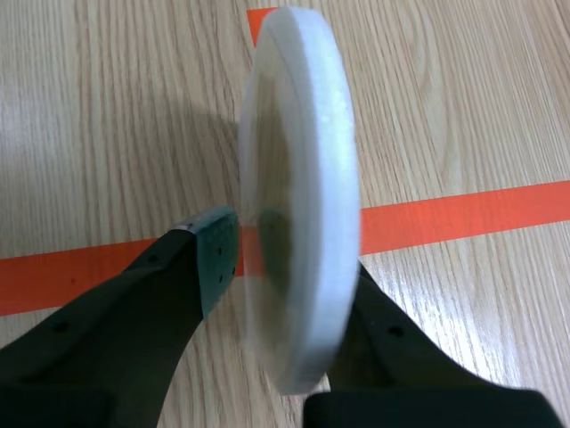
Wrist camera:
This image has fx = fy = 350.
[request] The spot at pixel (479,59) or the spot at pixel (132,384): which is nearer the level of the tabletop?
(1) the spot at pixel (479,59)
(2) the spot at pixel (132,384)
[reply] 1
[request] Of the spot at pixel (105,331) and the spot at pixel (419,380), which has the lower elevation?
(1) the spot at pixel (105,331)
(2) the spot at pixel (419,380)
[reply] 1
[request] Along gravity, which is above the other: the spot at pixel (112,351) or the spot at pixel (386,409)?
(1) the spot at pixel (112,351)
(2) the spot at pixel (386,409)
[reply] 2
